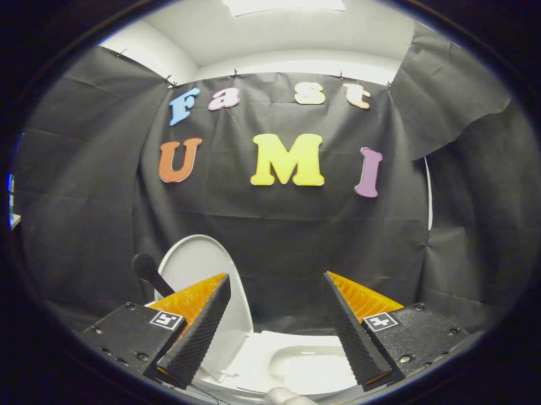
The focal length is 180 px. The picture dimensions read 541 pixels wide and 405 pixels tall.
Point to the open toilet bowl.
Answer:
(309, 366)

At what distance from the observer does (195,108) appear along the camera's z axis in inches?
40.20

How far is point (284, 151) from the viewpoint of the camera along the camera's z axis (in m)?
0.931

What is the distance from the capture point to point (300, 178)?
91.9 centimetres

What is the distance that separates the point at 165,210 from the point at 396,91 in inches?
69.11

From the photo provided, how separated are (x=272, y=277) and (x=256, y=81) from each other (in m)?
1.500

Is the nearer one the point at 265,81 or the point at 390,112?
the point at 390,112

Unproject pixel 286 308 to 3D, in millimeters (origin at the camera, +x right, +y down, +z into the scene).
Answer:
(92, 777, 965)

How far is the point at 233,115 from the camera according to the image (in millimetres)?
1002

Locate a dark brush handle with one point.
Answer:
(149, 273)

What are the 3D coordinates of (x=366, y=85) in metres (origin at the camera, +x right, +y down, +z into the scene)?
(0.676, -0.984, 0.895)

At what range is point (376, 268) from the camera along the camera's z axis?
860mm

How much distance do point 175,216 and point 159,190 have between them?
214 mm

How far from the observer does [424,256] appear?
71.1 centimetres

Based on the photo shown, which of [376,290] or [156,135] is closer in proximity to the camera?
[376,290]

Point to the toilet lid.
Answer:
[207, 275]

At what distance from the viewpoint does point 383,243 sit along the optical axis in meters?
0.858

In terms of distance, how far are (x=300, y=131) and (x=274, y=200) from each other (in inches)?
18.15

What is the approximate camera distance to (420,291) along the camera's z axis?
25.97 inches
